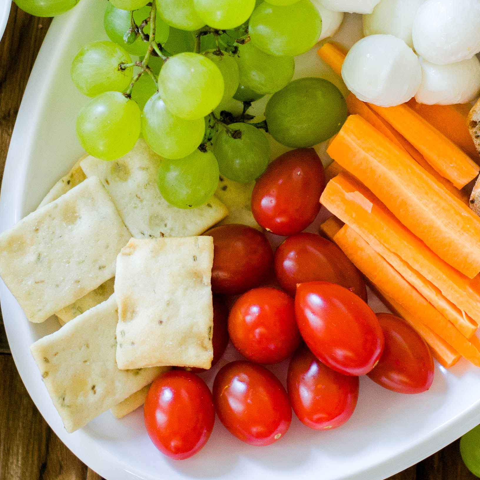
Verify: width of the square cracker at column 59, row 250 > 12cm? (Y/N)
N
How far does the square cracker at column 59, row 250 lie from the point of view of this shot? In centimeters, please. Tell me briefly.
Roughly 46.2cm.
